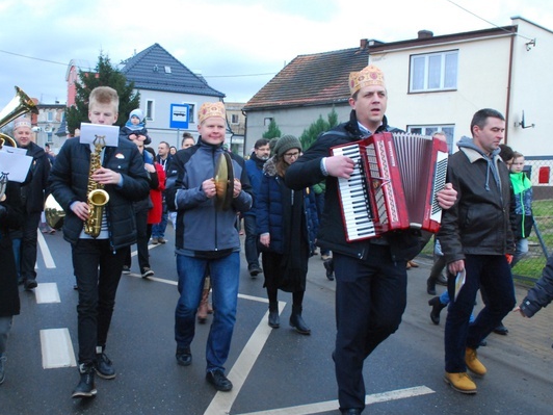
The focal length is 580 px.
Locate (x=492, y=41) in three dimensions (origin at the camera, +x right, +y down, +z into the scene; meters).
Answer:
(8.11, -6.28, 22.90)

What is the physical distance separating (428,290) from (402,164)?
15.6 feet

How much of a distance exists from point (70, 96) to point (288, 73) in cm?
3205

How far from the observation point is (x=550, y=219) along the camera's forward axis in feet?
31.7

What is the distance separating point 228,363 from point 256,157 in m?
2.87

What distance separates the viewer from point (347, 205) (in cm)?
355

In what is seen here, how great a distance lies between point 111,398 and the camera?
401 cm

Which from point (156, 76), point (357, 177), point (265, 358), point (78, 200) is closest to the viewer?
point (357, 177)

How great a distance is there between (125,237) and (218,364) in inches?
46.3

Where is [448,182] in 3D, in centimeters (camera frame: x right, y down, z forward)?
(124, -18, 433)

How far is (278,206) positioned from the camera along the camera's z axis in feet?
19.4

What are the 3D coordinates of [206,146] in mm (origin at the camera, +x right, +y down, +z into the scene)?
(-539, -470, 4458)

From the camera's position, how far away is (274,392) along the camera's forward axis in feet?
14.1

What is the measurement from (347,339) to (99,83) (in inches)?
1272

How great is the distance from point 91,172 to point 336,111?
2493 centimetres

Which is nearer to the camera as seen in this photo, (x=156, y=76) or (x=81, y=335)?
(x=81, y=335)

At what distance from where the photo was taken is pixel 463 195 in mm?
4518

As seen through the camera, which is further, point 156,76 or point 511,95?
point 156,76

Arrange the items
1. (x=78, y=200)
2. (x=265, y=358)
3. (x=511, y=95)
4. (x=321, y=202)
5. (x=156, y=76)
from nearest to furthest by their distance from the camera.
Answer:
(x=78, y=200) → (x=265, y=358) → (x=321, y=202) → (x=511, y=95) → (x=156, y=76)

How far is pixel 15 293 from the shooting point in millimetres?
3833

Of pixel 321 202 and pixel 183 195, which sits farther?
pixel 321 202

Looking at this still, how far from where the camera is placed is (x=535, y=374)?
16.6 feet

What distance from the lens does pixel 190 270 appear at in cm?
441
